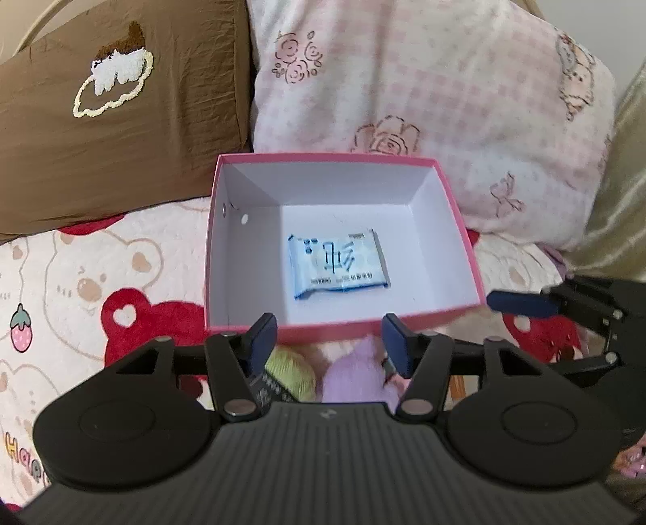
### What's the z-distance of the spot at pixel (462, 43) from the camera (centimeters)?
Approximately 28.3 centimeters

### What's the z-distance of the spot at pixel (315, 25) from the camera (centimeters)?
Approximately 27.7 centimeters

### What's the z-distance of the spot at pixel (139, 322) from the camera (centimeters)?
Approximately 31.7 centimeters

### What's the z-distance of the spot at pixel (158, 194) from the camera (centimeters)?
Approximately 37.2 centimeters

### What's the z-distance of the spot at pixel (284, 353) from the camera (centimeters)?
Approximately 28.4 centimeters

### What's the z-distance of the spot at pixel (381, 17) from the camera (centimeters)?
Approximately 27.0 centimeters

